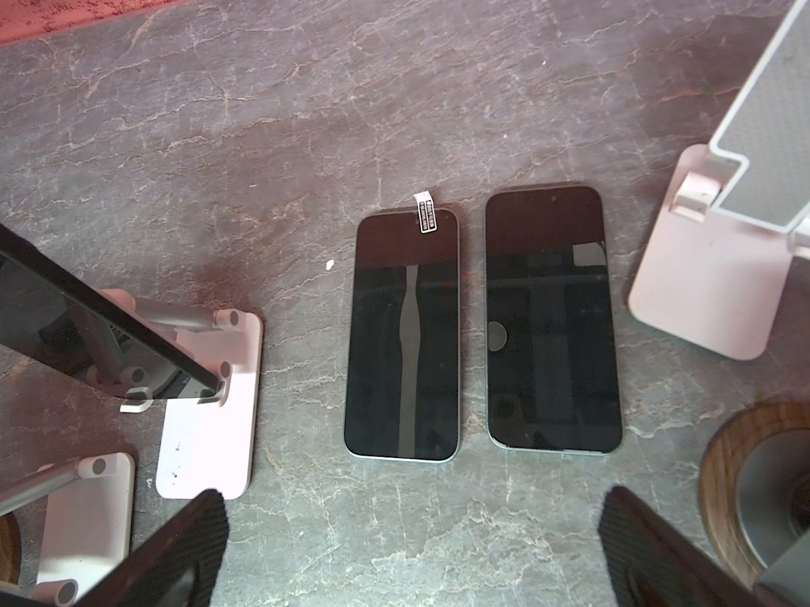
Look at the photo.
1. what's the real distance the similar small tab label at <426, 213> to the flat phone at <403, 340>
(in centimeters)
8.0 centimeters
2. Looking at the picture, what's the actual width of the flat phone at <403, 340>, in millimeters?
69 millimeters
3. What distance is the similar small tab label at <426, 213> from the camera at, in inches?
10.2 inches
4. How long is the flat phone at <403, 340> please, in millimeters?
145 millimeters
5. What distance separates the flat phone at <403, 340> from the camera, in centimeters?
24.1 centimeters
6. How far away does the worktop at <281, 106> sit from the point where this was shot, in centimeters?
32.8 centimeters
